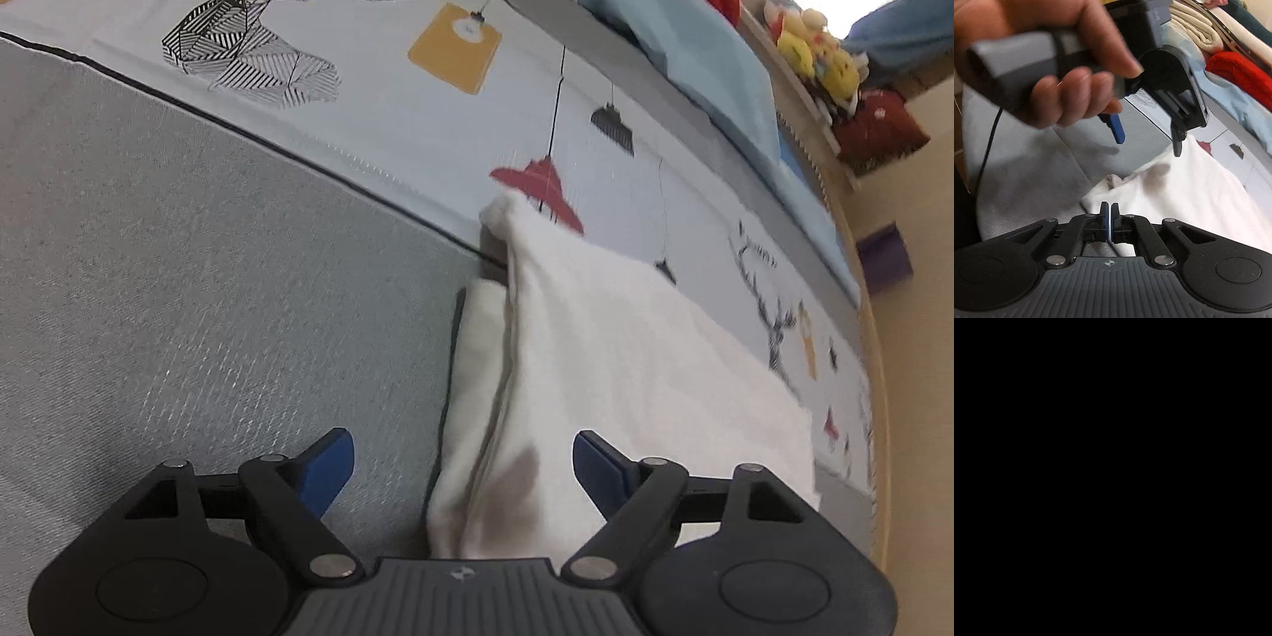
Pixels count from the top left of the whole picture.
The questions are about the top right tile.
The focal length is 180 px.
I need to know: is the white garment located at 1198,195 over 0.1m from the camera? Yep
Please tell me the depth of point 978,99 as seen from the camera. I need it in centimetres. Roughly 30.8cm.
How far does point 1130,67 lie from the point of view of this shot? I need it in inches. About 4.5in.
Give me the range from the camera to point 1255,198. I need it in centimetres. I'd say 33.6cm.
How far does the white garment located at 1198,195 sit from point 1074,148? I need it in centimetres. 21.4cm
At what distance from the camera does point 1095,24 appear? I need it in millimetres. Estimated at 96mm.
